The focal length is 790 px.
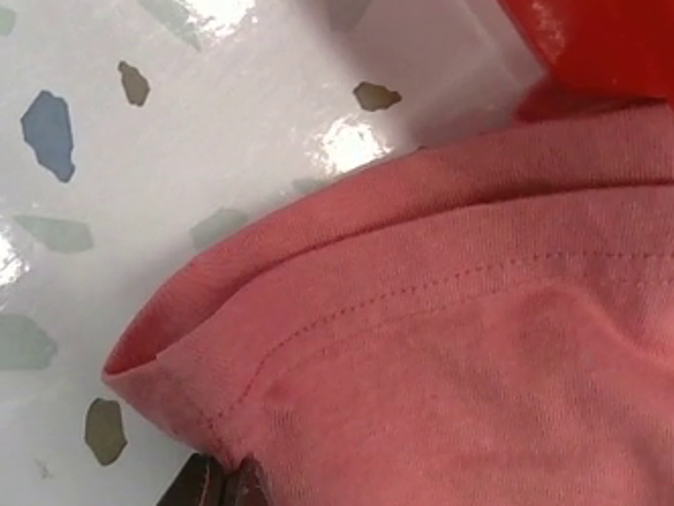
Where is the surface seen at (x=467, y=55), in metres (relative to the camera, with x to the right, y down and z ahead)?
(0.024, -0.037, 0.157)

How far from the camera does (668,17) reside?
3.26 inches

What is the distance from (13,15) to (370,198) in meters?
0.072

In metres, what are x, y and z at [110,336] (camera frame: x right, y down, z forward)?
(-0.044, 0.016, 0.150)

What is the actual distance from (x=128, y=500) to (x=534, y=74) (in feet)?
0.380

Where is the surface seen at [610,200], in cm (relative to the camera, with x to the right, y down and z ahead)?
(5.1, -1.0, 15.6)

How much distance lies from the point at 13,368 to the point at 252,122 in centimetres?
6.6

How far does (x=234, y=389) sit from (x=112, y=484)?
33mm

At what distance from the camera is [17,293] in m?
0.146

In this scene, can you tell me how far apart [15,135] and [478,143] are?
0.086 metres

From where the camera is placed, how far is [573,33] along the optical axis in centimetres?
13.5

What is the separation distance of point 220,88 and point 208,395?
57 mm

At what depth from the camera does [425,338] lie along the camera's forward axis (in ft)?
0.513

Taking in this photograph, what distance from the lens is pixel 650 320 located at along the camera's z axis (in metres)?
0.161

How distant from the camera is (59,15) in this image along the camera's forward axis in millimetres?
142

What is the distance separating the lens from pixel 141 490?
154 millimetres

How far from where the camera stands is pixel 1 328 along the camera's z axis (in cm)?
14.6

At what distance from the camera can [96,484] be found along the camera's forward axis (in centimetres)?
15.3
